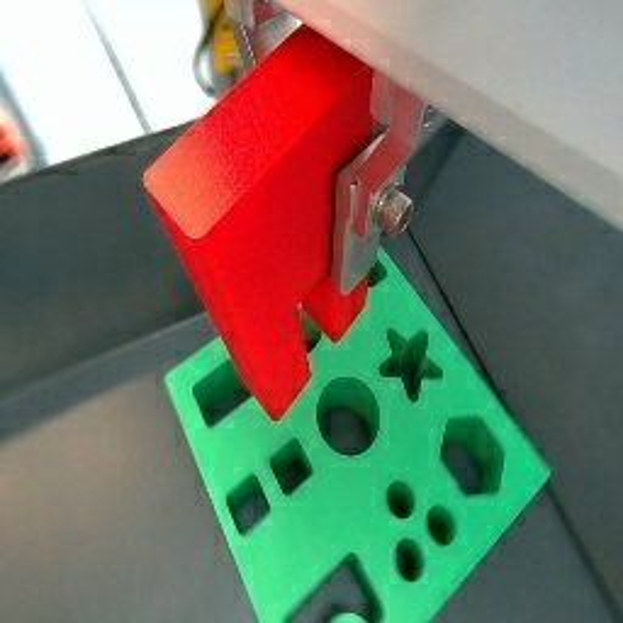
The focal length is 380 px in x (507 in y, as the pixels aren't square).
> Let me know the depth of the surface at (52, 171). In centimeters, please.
29.9 cm
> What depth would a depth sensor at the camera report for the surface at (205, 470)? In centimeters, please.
29.6 cm
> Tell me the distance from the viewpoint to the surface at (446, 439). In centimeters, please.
34.7 cm
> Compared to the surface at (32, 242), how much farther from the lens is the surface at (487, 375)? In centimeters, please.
7.1 cm
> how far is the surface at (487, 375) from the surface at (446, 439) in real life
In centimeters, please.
7.9 cm
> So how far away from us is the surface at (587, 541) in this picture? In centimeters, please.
31.4 cm
